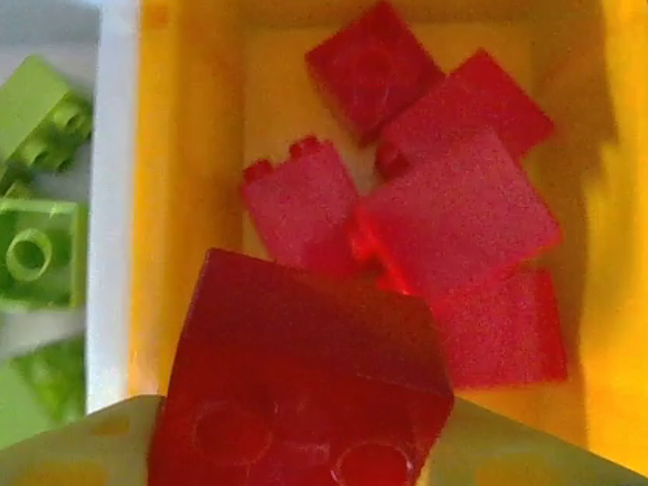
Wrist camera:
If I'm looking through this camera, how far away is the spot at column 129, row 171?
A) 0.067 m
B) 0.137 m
B) 0.137 m
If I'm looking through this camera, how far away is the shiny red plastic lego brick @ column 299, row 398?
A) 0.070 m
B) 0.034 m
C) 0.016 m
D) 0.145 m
A) 0.070 m
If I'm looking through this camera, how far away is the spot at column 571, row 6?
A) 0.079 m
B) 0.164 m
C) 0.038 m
B) 0.164 m
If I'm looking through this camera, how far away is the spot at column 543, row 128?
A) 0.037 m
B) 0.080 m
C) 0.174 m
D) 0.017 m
C) 0.174 m
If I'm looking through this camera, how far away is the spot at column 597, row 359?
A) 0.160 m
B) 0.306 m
A) 0.160 m
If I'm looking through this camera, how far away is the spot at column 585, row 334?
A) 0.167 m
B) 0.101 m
A) 0.167 m
